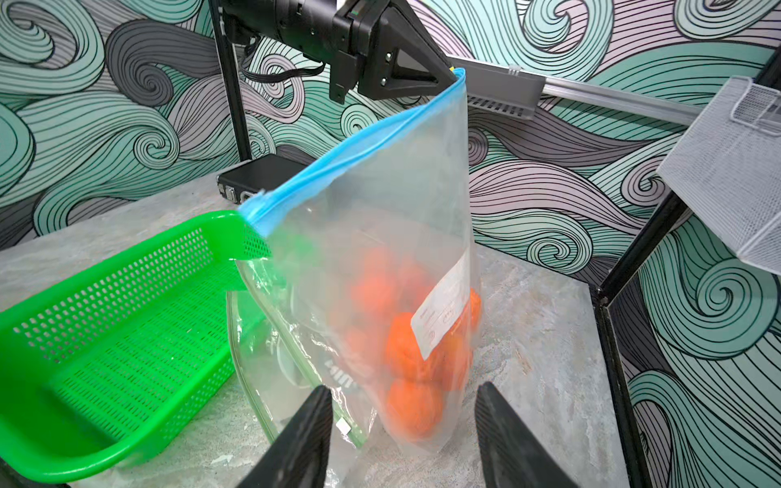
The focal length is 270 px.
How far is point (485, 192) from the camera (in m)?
0.74
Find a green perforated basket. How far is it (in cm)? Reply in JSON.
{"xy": [126, 296], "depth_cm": 42.7}
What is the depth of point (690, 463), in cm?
34.7
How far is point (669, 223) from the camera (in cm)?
53.4
